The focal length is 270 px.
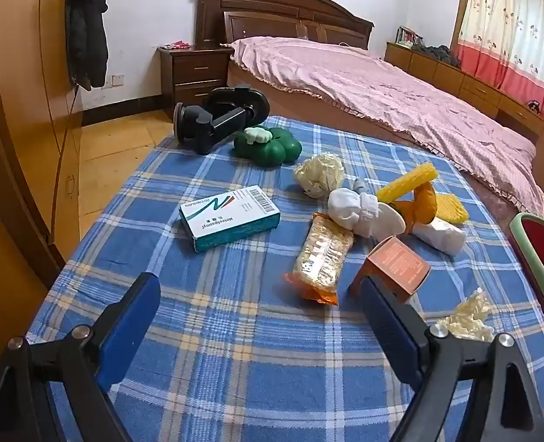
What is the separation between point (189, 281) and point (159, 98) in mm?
2017

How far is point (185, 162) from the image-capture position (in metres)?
0.34

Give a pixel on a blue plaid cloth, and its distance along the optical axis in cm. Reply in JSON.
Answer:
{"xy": [247, 349], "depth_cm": 17.6}

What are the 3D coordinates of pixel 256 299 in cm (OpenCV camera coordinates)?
(-1.2, 6.3, 21.0)

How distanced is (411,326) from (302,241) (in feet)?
0.63

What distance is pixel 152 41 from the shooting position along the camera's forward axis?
4.811ft

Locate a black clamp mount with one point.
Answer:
[217, 119]

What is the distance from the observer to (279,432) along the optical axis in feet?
0.44

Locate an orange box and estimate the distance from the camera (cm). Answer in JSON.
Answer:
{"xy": [395, 267], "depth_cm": 19.4}

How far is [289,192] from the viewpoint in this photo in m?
0.32

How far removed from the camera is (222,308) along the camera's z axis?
0.20 m

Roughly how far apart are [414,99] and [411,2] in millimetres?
2948

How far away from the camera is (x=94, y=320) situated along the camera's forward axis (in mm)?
166

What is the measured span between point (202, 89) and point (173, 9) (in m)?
0.70

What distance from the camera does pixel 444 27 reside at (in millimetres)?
2266

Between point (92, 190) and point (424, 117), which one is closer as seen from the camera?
point (424, 117)

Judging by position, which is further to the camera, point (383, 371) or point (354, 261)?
point (354, 261)

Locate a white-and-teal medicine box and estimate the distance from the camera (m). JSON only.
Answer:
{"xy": [230, 217], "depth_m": 0.248}

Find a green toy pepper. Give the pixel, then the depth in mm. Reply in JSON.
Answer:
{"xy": [269, 147], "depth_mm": 345}

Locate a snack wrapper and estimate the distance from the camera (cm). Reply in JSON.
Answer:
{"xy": [321, 258], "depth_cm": 22.4}

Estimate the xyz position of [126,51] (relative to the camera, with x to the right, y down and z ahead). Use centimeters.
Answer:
(-102.3, -118.0, 139.9)

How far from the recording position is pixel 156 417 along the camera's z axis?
127 mm

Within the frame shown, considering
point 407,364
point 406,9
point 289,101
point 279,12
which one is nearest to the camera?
point 407,364
